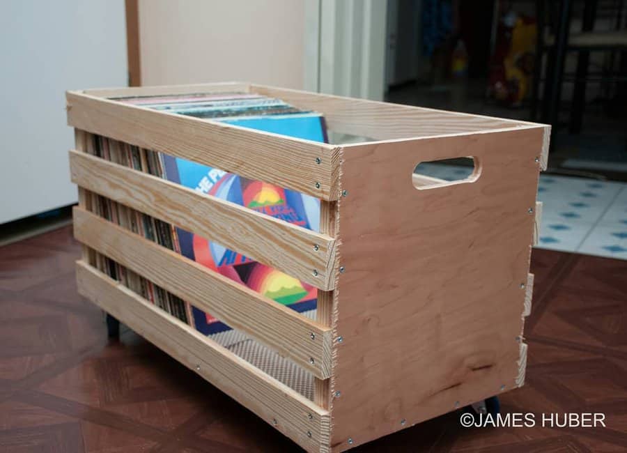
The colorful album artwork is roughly 0.30m across.
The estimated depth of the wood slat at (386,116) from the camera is 1.53m.
